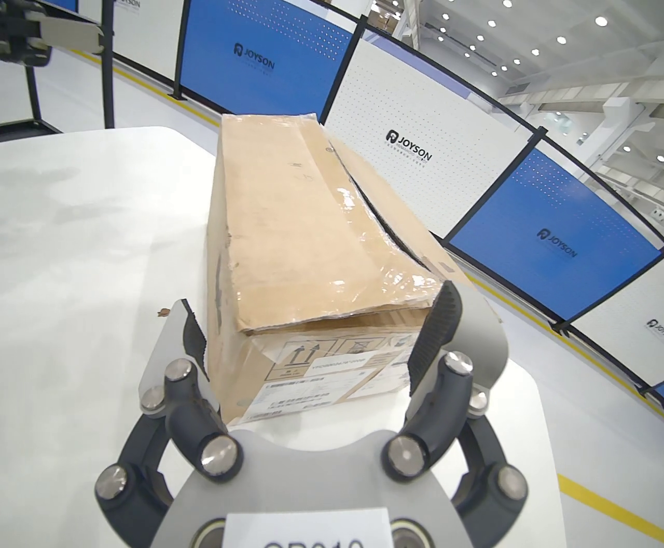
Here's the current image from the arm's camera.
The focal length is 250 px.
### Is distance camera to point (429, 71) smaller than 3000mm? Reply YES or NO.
YES.

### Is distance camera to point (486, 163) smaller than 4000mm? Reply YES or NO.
YES.

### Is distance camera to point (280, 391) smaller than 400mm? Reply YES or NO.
YES.

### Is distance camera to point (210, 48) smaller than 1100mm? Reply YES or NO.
NO.

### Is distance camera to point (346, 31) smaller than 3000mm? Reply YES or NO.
YES.

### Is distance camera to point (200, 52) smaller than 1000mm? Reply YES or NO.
NO.

